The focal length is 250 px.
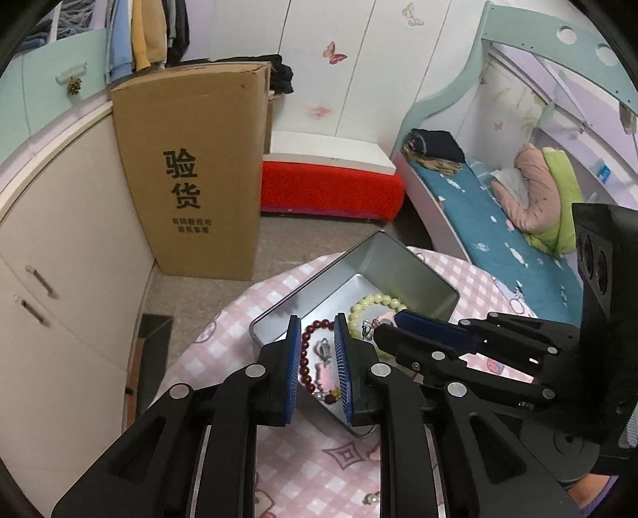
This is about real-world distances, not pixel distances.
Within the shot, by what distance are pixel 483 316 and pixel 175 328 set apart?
101.5cm

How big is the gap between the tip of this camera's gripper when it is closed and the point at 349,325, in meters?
0.095

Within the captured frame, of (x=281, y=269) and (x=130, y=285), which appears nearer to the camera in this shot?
(x=130, y=285)

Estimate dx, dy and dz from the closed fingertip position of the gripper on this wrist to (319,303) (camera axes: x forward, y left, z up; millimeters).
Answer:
(99, -5, -1)

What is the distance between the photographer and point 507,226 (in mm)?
1038

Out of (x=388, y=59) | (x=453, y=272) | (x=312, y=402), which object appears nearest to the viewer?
(x=312, y=402)

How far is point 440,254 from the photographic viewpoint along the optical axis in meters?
0.314

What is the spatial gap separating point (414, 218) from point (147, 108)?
5.306 ft

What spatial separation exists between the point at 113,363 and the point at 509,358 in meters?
0.972

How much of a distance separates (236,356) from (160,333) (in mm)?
883

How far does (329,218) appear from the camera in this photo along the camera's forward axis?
1.420m

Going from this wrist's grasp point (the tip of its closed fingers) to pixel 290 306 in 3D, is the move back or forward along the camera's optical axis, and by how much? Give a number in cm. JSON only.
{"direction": "forward", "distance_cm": 3.6}

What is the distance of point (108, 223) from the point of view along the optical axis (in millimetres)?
555

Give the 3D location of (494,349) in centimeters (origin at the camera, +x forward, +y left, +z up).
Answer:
(11.3, -10.8, -5.1)

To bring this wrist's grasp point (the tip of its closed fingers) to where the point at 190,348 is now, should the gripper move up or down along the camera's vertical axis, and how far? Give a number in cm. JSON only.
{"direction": "down", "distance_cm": 3.6}

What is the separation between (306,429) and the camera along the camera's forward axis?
0.525 feet

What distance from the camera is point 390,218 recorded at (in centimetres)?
138.6

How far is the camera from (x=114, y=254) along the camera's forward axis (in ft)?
2.012

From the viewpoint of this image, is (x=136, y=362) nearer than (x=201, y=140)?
No

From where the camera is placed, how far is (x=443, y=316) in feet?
0.600

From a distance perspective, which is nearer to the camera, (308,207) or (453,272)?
(453,272)

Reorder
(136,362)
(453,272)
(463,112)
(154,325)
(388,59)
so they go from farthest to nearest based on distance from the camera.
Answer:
(463,112)
(388,59)
(154,325)
(136,362)
(453,272)

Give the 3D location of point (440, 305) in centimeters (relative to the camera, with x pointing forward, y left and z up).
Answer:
(20.3, -11.4, -3.7)

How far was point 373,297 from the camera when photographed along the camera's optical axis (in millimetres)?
240

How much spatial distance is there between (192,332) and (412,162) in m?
1.379

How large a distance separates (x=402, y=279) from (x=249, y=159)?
0.601m

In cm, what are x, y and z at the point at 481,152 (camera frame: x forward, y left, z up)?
(137.7, -123.4, 83.5)
